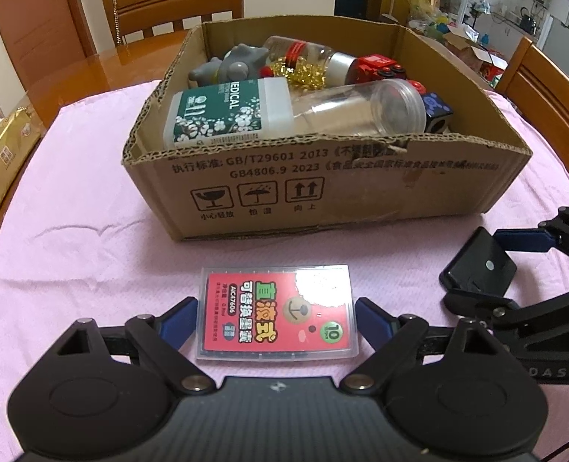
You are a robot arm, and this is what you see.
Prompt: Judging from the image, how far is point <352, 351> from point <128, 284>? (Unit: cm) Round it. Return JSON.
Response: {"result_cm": 14}

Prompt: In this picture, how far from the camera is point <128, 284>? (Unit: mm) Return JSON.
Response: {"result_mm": 156}

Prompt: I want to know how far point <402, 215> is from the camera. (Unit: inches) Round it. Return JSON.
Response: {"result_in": 7}

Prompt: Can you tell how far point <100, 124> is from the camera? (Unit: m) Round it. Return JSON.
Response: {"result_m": 0.25}

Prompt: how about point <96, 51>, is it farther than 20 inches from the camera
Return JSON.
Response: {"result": true}

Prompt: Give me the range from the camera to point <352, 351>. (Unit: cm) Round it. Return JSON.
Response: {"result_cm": 13}

